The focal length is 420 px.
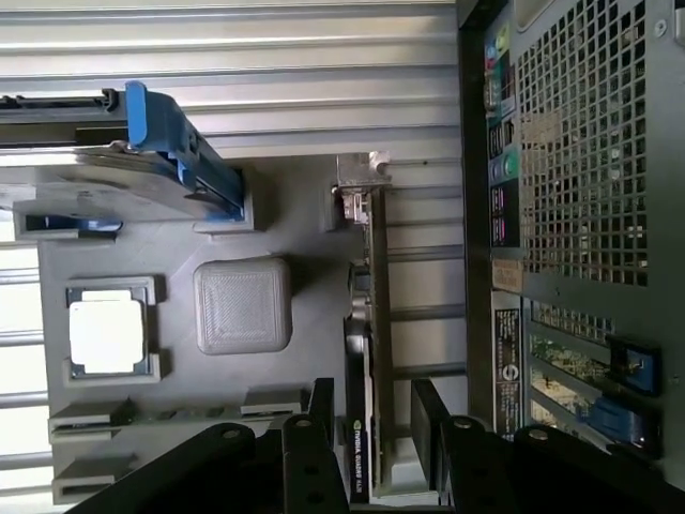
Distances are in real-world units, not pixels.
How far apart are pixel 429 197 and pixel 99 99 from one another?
20.2cm

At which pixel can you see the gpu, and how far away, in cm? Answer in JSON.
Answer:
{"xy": [369, 311], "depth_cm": 19.7}

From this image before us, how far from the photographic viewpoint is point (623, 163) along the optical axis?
0.14 meters

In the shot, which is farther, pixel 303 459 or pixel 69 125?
pixel 69 125

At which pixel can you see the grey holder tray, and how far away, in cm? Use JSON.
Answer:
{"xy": [289, 214], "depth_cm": 26.6}

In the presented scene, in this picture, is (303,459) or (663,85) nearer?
(303,459)

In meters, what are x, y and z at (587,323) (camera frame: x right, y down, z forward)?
(0.101, 0.025, 0.171)

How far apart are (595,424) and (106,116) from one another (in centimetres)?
19.6

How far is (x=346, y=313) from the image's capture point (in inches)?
10.62

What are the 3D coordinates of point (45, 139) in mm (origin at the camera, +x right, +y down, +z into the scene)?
(-82, -34, 115)

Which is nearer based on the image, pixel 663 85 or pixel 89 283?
pixel 663 85

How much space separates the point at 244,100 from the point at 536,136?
0.17m

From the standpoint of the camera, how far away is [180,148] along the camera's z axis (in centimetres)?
12.3

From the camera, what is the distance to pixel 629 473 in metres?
0.08

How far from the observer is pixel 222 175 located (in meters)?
0.19

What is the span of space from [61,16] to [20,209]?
143 millimetres

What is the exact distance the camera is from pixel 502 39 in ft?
0.76

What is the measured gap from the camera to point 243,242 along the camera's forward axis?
26.5 cm

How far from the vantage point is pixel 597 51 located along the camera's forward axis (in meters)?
0.15
